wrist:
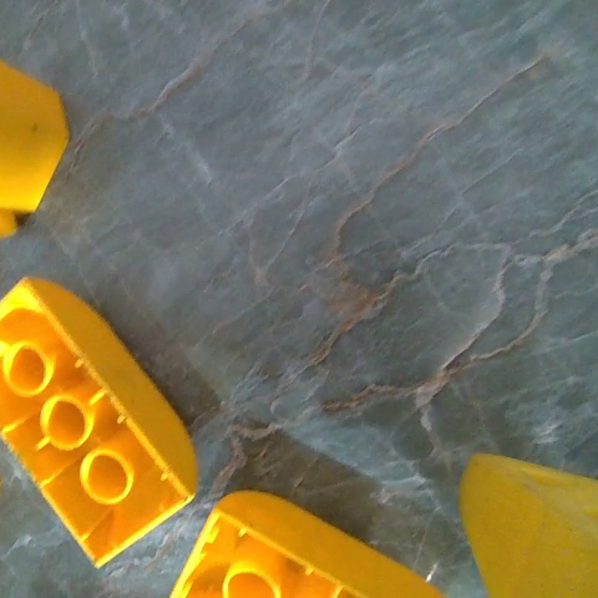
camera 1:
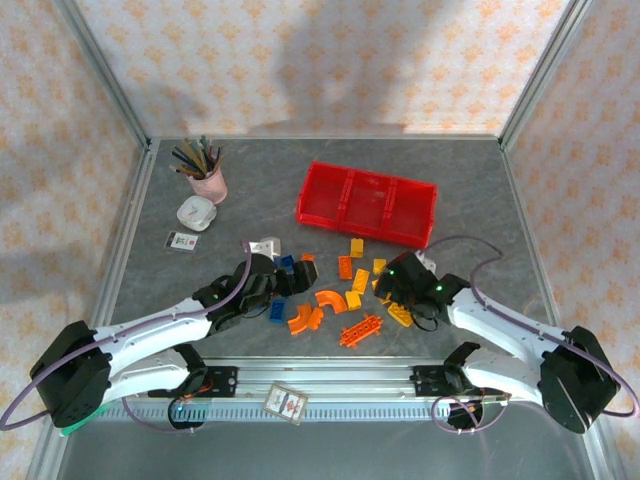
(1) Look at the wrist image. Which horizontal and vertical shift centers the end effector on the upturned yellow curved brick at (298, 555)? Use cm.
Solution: Shift 1.5 cm to the right and 2.4 cm down.
